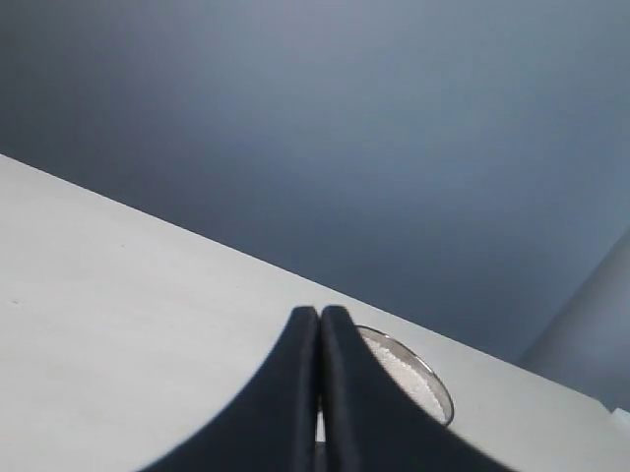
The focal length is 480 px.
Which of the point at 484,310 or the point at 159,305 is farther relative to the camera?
the point at 484,310

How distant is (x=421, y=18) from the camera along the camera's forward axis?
3.007ft

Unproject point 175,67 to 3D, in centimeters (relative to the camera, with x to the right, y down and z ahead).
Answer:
(-24.7, -26.4, 87.3)

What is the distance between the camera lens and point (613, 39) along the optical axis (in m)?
1.00

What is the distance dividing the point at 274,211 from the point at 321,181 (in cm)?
11.8

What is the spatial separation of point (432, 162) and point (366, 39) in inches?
11.63

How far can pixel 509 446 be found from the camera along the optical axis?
25.74 inches

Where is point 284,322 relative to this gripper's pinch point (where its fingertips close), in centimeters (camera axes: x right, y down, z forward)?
(-3.8, 10.7, 50.7)

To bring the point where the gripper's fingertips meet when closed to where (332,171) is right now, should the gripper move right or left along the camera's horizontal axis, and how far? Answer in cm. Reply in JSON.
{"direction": "right", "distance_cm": 3.7}

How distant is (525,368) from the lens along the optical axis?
54.67 inches

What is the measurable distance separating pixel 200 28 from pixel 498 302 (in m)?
0.95

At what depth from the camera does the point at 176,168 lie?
94.2cm

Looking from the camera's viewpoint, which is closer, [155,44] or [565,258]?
[155,44]

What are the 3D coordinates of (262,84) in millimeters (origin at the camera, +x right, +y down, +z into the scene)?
(-96, -245, 911)

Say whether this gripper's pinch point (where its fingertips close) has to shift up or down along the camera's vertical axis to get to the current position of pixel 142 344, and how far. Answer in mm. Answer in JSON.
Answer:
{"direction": "down", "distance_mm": 88}

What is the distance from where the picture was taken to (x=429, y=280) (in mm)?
1168

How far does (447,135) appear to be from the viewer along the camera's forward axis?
1020mm

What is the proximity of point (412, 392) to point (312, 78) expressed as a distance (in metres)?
0.61

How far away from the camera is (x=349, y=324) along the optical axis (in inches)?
4.04

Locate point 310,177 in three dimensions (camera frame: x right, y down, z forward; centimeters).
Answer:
(-0.6, -7.7, 100.1)

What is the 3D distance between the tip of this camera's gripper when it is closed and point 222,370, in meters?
0.39

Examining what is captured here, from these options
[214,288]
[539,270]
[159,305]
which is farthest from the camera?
[539,270]

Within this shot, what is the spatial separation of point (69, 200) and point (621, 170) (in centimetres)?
114.7

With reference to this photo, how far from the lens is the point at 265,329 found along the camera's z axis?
22.94 inches

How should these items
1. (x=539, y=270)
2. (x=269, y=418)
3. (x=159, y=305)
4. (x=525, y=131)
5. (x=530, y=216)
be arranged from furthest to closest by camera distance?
(x=539, y=270) > (x=530, y=216) > (x=525, y=131) > (x=159, y=305) > (x=269, y=418)

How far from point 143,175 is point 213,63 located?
0.25 m

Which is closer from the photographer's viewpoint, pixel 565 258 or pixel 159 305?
pixel 159 305
